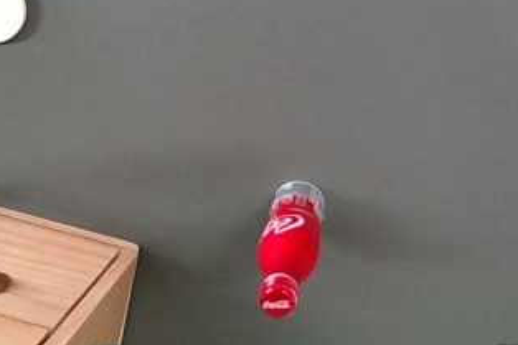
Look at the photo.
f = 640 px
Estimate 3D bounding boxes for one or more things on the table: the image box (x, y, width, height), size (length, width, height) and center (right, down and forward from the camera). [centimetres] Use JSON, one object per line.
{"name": "red Coca-Cola bottle", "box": [257, 182, 68, 137], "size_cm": [5.0, 4.8, 16.9], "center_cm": [3.2, 5.5, 56.8]}

